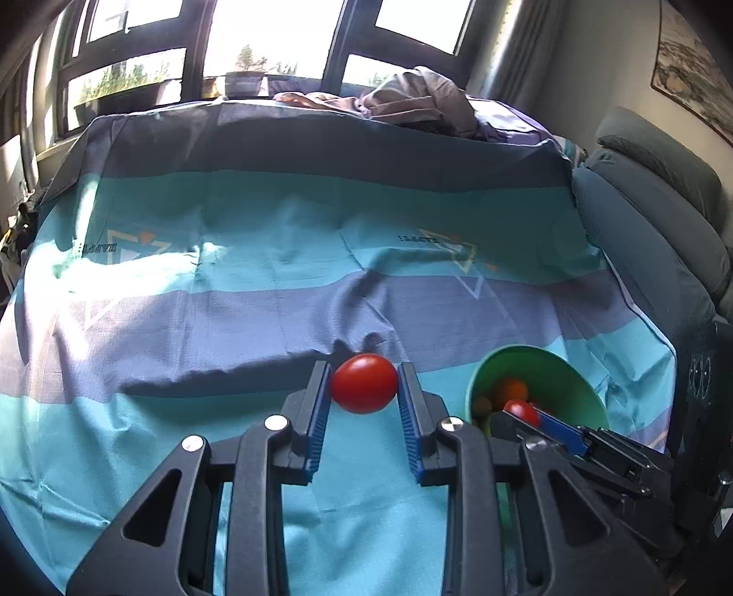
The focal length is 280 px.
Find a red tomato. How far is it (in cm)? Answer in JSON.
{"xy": [364, 383], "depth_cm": 10.8}
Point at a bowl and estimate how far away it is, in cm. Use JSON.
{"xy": [568, 389], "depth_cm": 26.2}
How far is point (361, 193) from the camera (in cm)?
51.7
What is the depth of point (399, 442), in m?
0.24
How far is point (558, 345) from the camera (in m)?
0.39
